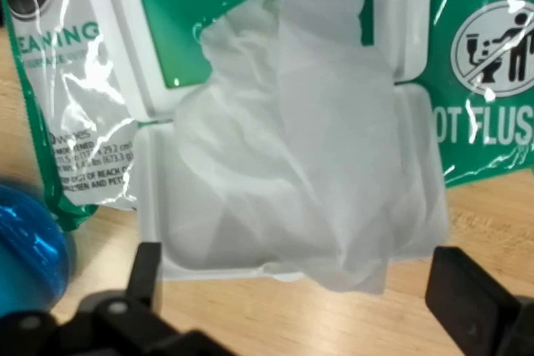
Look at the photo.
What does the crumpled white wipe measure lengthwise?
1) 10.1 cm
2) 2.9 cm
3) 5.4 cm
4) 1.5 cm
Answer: 1
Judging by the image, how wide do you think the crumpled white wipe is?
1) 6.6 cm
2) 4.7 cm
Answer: 1
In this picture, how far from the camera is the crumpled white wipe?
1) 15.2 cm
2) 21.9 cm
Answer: 1
